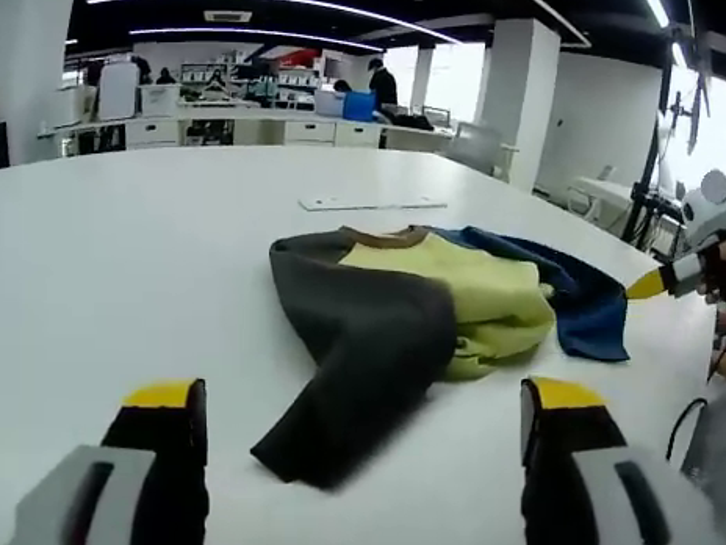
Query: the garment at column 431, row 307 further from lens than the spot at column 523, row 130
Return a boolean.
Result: false
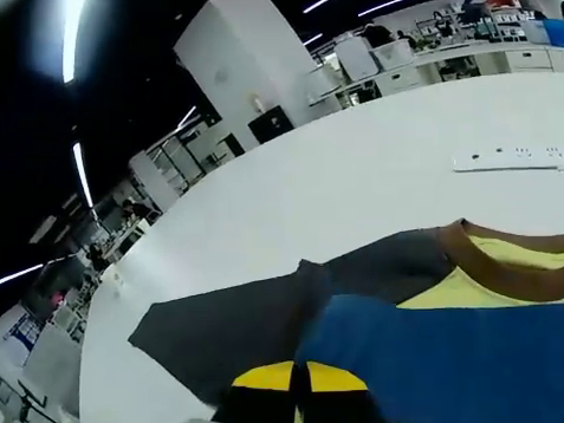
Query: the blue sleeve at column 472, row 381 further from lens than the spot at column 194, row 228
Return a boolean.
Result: false
